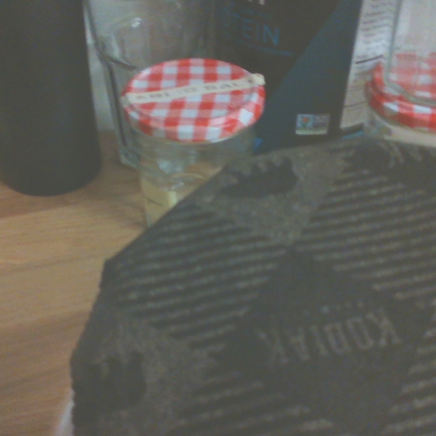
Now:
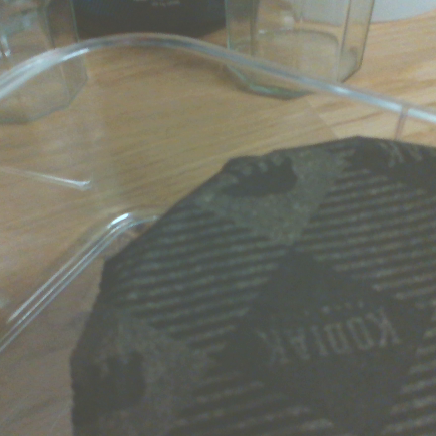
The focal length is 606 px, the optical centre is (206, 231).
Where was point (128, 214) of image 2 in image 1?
hidden
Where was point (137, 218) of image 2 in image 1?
hidden
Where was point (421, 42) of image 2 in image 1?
out of view
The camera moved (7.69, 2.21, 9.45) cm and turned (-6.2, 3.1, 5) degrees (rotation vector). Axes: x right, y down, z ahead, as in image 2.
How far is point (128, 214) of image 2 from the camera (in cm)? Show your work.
Match in image 1: hidden, so can't triangulate
Depth ≈ 23.0 cm
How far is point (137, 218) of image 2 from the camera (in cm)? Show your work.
Match in image 1: hidden, so can't triangulate
Depth ≈ 22.9 cm
